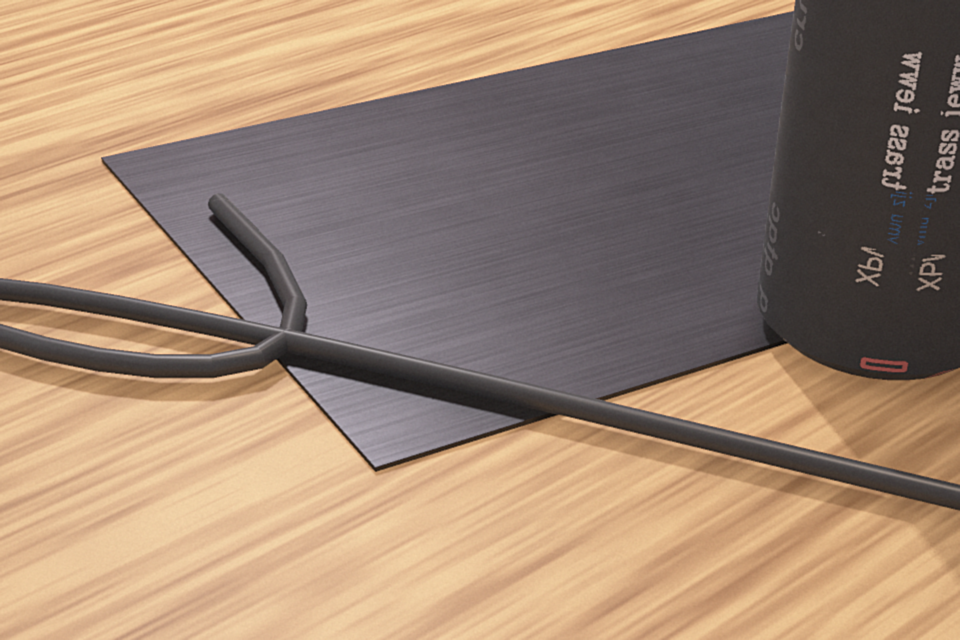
> how far away is the spot at [150, 309] from the camera in this shot
0.552 m.
> Determine whether the spot at [626, 279] is positioned farther from the camera than the spot at [874, 196].
Yep.
> Guess how far the spot at [826, 60] is from the lens.
0.503 m.
> So how far away from us is the spot at [811, 272] in this picture?
0.532 m.
> Estimate, in the real 3D scene, the distance from the spot at [870, 73] to the spot at [826, 60].
0.014 m.
> Range to the spot at [870, 73]?
0.494 m.
> Work out how far the spot at [626, 279] is from the spot at [811, 272].
0.074 m.
